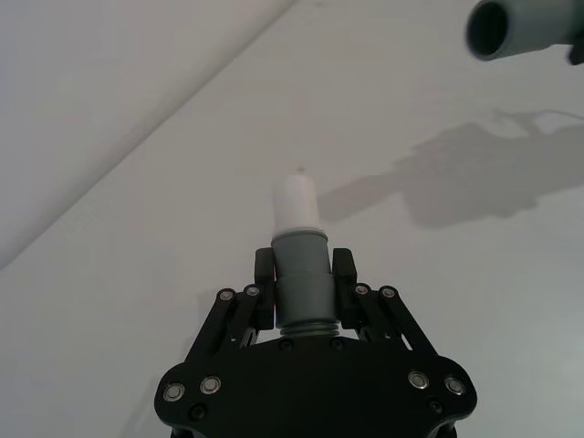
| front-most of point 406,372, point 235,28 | Point 406,372 |
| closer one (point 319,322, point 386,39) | Point 319,322 |
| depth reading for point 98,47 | 11.3 inches |
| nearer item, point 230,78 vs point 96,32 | Point 96,32 |
